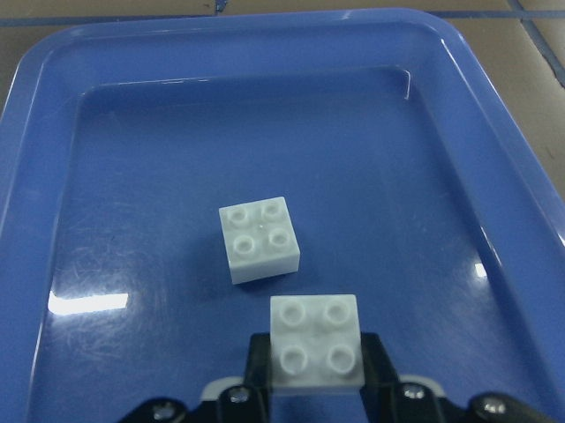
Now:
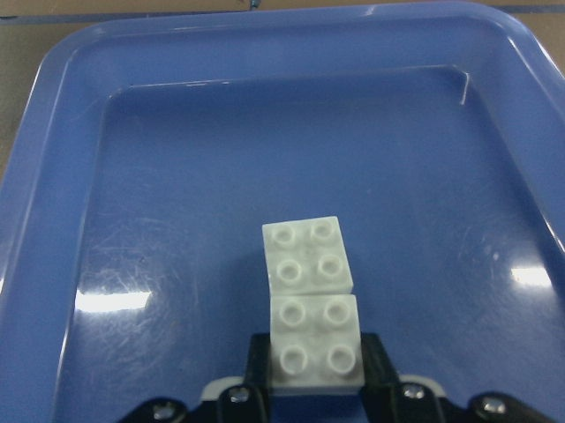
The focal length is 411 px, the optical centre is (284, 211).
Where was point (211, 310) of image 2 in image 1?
[175, 280]
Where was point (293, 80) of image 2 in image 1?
[253, 79]
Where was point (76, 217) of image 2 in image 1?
[53, 202]
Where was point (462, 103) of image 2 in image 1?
[406, 98]
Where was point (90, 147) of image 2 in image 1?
[65, 140]
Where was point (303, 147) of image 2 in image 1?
[260, 139]
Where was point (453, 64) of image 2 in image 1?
[397, 65]
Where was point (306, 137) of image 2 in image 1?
[264, 130]
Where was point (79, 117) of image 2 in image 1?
[55, 113]
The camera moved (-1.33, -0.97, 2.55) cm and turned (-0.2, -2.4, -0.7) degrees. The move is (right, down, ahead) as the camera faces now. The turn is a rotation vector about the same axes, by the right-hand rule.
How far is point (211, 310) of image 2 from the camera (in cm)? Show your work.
Match in image 1: (175, 280)
Lens distortion: small
Without the rotation = (175, 280) rotated by (0.2, 2.4, 0.7) degrees = (192, 277)
Parallax in y = 277 - 310 = -33 px
Pixels from centre = 277 - 211 = 66 px
Depth = (focal length × move down - pixels from centre × move ahead) / parallax = (411 × (-0.97) - 66 × 2.55) / (-33) = (-398.67 - 168.3) / (-33) = -566.97 / (-33) = 17.2 cm
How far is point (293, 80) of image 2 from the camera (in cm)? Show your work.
Match in image 1: (253, 79)
Lens distortion: small
Without the rotation = (253, 79) rotated by (0.2, 2.4, 0.7) degrees = (272, 77)
Parallax in x = 272 - 293 = -21 px
Pixels from centre = 272 - 284 = -12 px
Depth = (focal length × move right - pixels from centre × move ahead) / parallax = (411 × (-1.33) - (-12) × 2.55) / (-21) = (-546.63 - (-30.6)) / (-21) = -516.03 / (-21) = 24.6 cm
